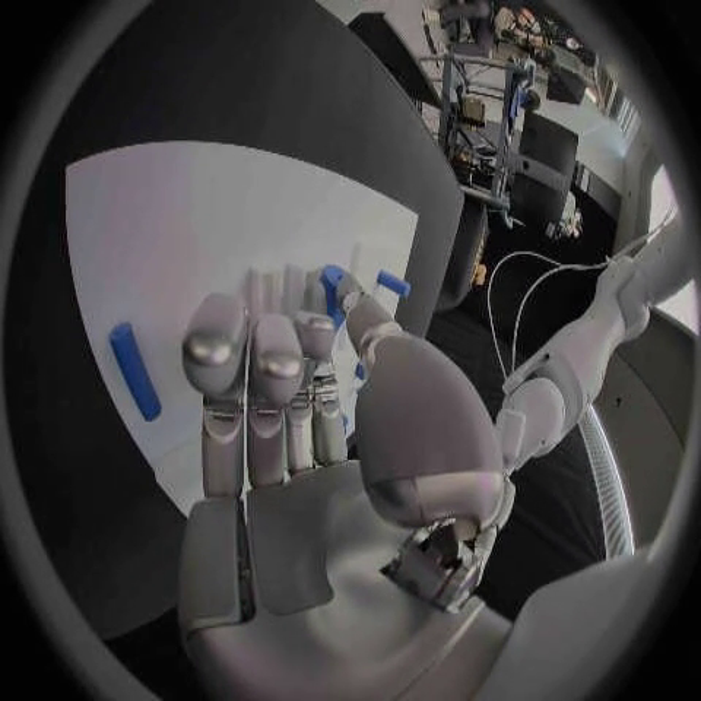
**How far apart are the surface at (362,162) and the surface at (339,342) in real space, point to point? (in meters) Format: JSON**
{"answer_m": 0.163}

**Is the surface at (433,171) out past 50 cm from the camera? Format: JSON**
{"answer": false}

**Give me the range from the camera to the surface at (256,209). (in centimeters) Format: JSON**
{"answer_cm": 10.7}

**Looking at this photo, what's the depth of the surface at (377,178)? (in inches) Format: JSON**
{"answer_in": 7.1}

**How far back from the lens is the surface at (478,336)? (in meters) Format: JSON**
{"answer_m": 2.089}

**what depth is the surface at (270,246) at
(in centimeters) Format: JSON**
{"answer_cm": 12.6}

